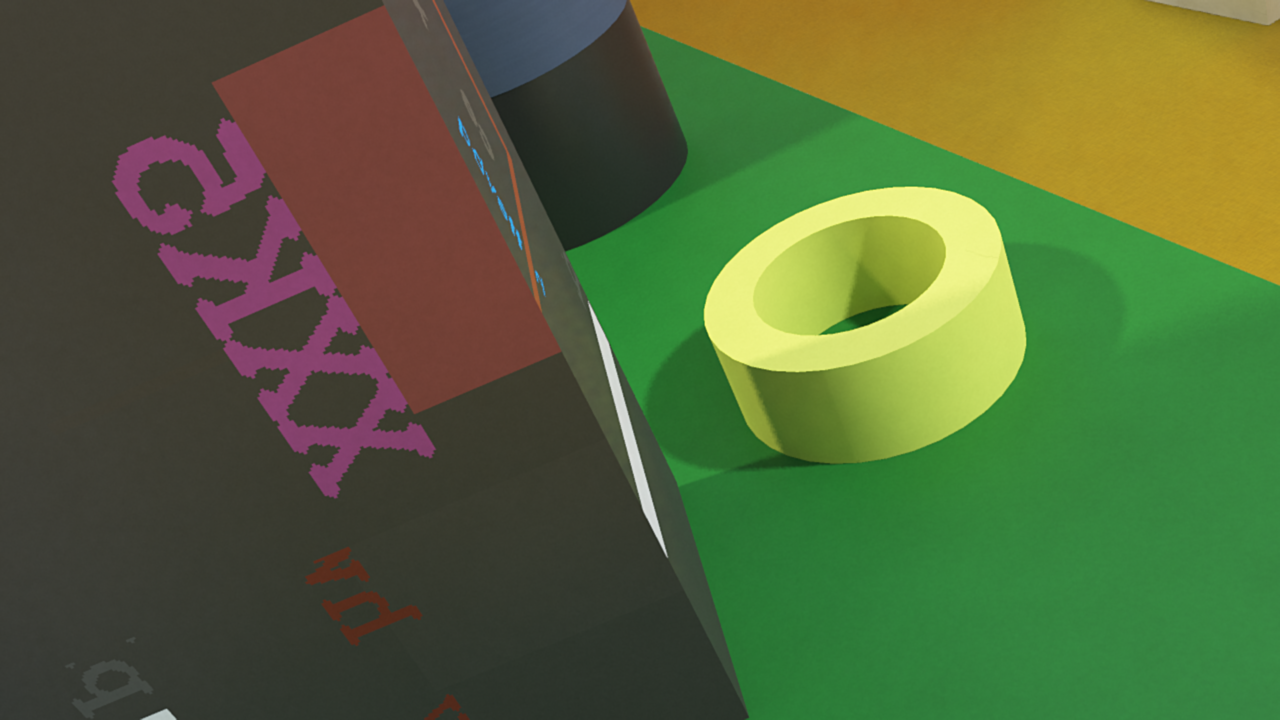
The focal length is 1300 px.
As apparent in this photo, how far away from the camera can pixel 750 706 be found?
17.3 cm

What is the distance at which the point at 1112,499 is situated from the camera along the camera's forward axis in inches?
7.01

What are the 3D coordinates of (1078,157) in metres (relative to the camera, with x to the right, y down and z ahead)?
(0.540, -0.249, 1.607)

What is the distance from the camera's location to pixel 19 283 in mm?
124

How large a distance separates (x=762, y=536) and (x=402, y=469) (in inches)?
2.89

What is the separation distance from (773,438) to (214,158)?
0.113 m

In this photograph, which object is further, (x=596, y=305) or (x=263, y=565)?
(x=596, y=305)

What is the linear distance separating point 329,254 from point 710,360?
4.77 inches

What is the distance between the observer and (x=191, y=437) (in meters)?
0.135

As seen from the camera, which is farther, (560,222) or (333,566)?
(560,222)

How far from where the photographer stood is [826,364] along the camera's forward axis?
19.4cm

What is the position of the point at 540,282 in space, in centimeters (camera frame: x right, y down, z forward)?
(-1.1, -0.9, 14.4)

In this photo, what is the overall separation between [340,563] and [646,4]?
8.486 ft

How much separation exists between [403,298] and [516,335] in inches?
0.48

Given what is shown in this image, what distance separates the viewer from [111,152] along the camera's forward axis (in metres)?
0.118

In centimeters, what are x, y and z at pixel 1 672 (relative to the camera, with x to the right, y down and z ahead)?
(-7.2, 3.5, 14.7)

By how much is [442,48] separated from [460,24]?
4.90 inches

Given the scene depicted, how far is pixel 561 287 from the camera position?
6.44 inches

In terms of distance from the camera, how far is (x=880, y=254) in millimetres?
226

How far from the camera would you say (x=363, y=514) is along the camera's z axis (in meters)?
0.144
